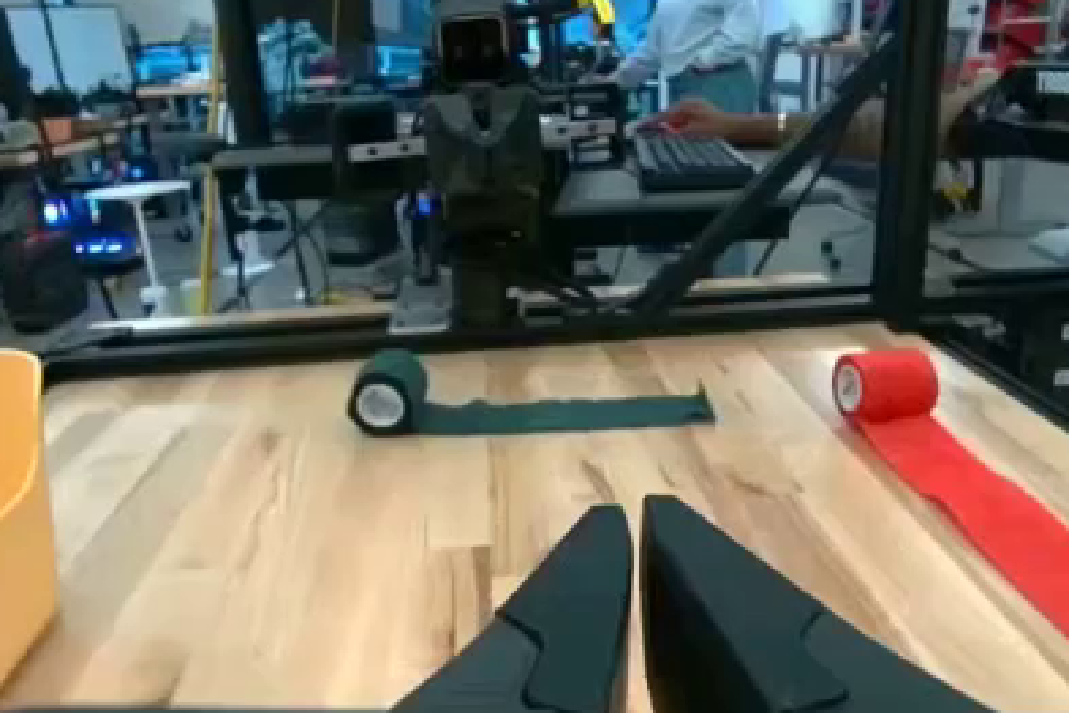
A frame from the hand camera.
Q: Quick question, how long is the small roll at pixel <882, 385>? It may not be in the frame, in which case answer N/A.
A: ~65 millimeters
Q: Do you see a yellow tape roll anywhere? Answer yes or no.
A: no
